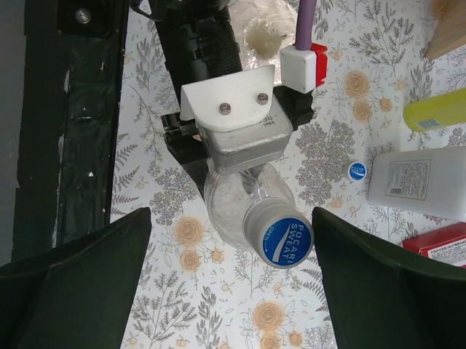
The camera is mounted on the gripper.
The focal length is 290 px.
To lose sight of the white bottle at (419, 181) as quickly as possible by panning, which way should the camera go, right or left? -> left
If the white bottle at (419, 181) were slid left in the camera's view with the gripper held still, would the two get closer? -> yes
Under the rule 'ignore the cap at (279, 233) unless it is the nearer of it and the white bottle at (419, 181) to the lens', is the cap at (279, 233) ignored? -> no
Which side of the image is free of the red box at (442, 245), right or left? -> left
